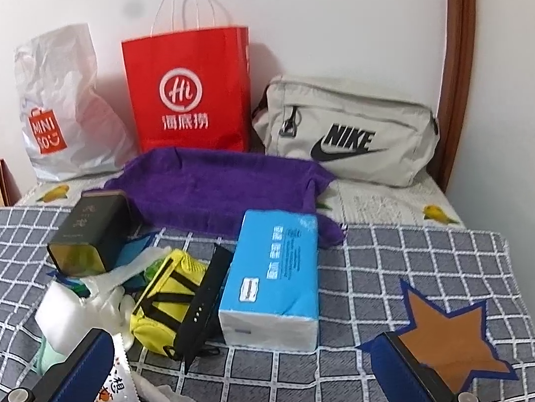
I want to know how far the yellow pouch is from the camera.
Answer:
28.9 cm.
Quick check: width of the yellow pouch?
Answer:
4.8 cm.
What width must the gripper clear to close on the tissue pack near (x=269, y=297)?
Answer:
8.5 cm.
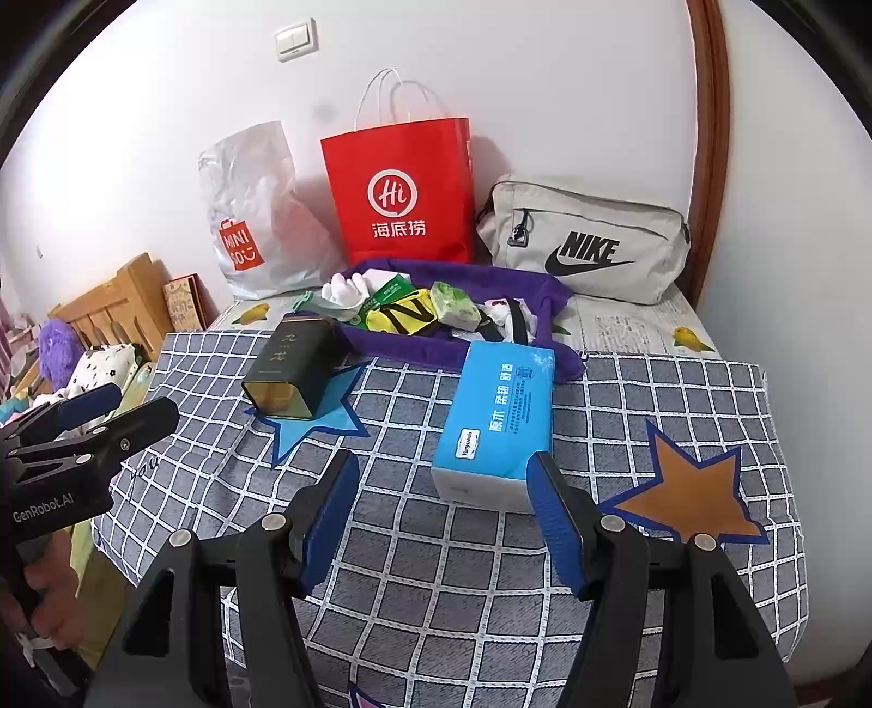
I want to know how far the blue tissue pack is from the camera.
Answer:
26.4 cm.
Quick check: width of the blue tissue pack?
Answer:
8.7 cm.
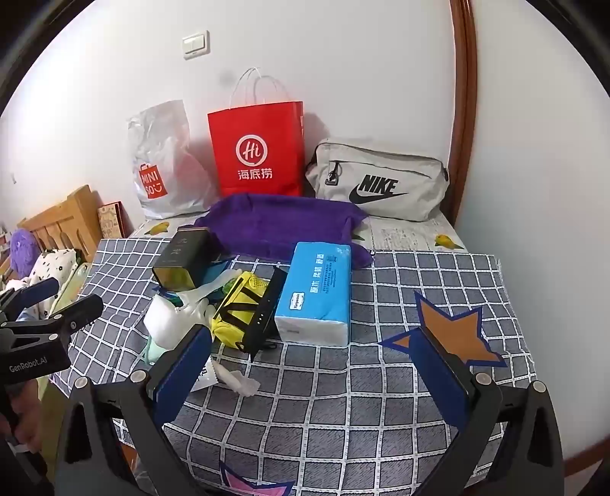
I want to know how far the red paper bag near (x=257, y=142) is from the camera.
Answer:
51.8 cm.
